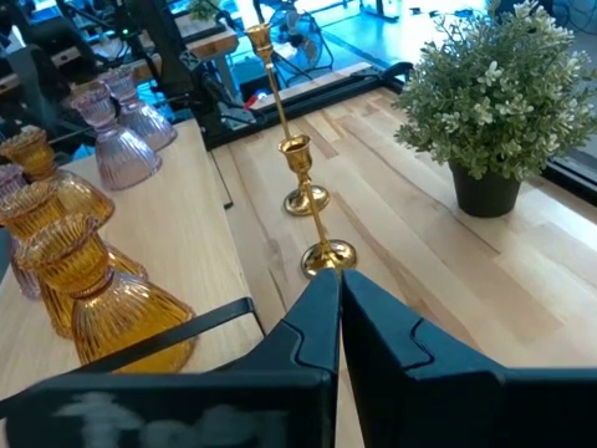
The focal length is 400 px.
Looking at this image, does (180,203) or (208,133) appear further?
(208,133)

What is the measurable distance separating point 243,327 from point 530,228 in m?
0.358

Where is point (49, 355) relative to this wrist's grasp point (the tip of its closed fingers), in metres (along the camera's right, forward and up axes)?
(-0.175, 0.155, -0.068)

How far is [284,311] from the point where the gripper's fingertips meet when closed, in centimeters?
34.0

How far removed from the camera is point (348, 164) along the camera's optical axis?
642 mm

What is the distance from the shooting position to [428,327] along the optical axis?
0.071 meters

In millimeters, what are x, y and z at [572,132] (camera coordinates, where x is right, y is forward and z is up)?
(237, 340, 79)

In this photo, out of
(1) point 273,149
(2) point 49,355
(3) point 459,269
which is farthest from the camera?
(1) point 273,149

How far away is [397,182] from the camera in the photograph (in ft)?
1.876

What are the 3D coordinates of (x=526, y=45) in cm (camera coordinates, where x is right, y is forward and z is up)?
(20.2, 34.8, 15.8)

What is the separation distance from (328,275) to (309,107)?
2.567 ft

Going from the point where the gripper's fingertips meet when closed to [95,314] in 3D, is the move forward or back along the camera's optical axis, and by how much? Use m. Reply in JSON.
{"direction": "forward", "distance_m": 0.104}

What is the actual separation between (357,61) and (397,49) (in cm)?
35.2

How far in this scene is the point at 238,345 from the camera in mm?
231

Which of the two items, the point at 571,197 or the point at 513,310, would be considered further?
the point at 571,197

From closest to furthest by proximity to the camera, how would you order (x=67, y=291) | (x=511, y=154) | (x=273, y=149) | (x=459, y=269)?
(x=67, y=291) < (x=511, y=154) < (x=459, y=269) < (x=273, y=149)

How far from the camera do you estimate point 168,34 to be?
668mm

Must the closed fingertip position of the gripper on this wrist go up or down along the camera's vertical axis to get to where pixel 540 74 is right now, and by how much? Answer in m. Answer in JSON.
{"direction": "up", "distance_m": 0.146}

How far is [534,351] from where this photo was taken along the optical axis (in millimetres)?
333

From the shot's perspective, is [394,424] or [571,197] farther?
[571,197]

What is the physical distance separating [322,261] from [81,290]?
299 mm

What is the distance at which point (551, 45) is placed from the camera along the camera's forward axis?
336mm

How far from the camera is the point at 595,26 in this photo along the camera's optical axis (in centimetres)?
272.0

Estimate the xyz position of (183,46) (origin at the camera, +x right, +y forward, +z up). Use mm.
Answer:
(-201, 706, 311)

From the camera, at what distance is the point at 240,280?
0.270 metres

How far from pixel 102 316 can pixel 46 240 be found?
0.049m

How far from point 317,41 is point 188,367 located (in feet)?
12.252
